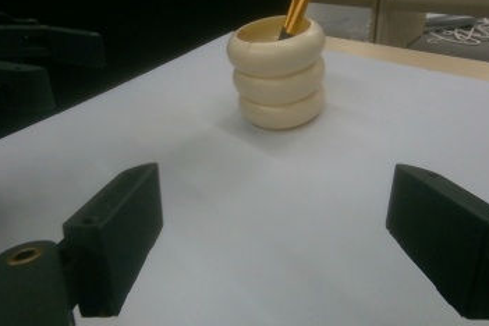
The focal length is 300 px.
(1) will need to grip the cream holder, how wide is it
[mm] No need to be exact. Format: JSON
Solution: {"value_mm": 95}
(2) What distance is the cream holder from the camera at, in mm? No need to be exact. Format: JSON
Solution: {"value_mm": 302}
